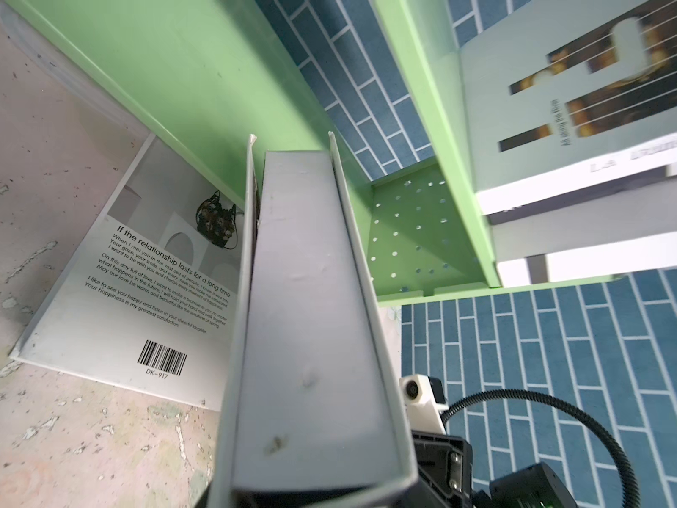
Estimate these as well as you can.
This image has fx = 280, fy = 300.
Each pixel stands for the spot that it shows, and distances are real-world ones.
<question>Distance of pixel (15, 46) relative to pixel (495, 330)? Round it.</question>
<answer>It comes to 34 inches.</answer>
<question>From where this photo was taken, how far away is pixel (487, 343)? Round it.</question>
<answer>Estimated at 28 inches.</answer>
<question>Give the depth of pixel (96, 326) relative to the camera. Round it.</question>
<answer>Close to 8 inches.</answer>
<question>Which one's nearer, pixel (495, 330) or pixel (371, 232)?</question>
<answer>Pixel (371, 232) is nearer the lens.</answer>
